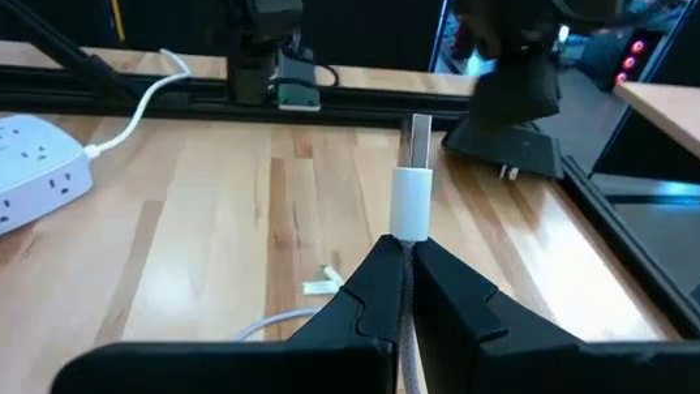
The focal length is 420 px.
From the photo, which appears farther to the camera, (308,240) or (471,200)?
(471,200)

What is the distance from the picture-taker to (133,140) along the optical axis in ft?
1.522

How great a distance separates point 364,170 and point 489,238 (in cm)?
15.2

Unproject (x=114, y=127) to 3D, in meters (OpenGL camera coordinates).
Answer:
(-0.259, 0.077, -0.477)

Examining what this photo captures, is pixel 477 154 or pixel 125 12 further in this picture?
pixel 125 12

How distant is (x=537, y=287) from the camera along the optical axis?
366mm

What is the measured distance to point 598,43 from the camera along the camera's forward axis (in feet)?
10.286

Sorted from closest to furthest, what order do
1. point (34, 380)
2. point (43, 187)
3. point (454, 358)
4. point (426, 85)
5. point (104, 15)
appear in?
point (454, 358) → point (34, 380) → point (43, 187) → point (426, 85) → point (104, 15)

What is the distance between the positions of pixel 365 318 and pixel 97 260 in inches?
13.37

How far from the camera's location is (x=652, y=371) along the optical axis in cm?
3.4

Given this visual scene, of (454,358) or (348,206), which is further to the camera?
(348,206)

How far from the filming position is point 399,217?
9.9 cm

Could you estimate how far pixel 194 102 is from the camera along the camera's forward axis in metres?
0.509

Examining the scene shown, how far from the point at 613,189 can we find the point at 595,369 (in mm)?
2388

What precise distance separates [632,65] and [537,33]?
130.56 inches

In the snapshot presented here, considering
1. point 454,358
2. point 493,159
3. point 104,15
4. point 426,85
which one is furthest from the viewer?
point 104,15

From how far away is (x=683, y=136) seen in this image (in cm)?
80.0

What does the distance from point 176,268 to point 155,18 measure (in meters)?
1.206

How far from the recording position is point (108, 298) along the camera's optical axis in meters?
0.315

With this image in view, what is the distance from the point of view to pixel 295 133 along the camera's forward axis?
51.1 cm

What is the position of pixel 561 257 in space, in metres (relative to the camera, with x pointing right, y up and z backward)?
(0.204, -0.059, -0.399)

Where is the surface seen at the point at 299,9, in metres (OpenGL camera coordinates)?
(-0.054, 0.200, -0.450)

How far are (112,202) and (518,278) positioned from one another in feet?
1.209
